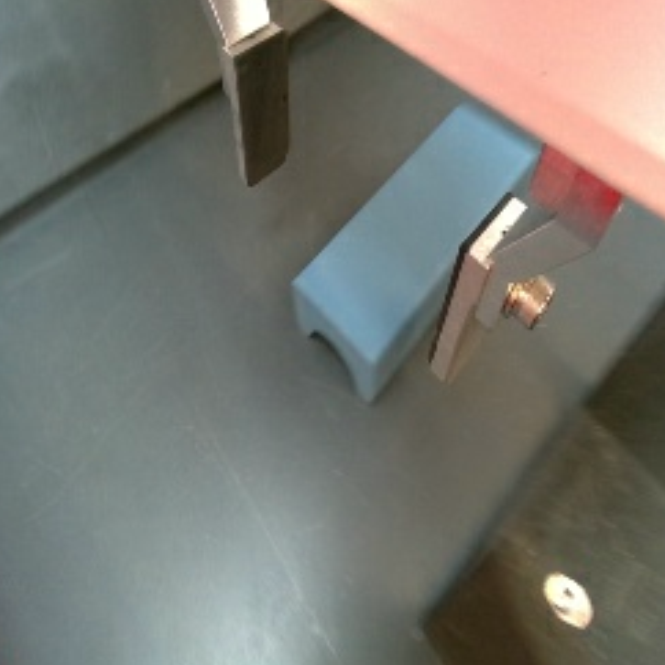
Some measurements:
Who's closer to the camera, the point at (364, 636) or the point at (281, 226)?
the point at (364, 636)
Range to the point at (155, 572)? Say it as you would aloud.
thirteen centimetres
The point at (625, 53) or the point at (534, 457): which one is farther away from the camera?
the point at (534, 457)
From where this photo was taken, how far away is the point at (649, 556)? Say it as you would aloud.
thirteen centimetres
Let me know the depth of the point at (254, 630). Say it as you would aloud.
thirteen centimetres
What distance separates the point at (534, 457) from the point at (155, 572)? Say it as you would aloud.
thirteen centimetres
